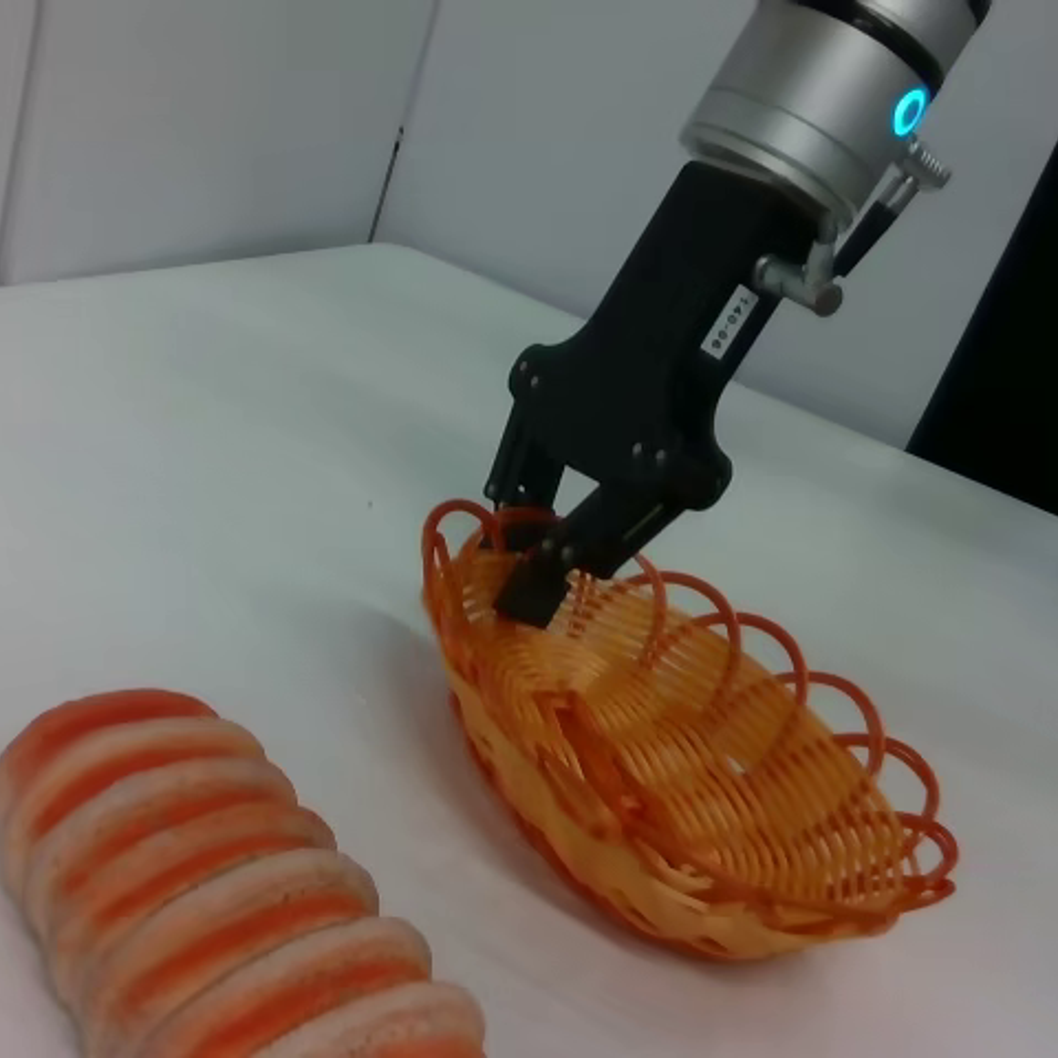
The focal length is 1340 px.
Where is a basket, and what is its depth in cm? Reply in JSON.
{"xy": [697, 750], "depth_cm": 39.1}
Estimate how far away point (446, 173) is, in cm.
90.3
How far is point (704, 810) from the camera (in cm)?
37.1
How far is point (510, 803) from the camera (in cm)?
35.3
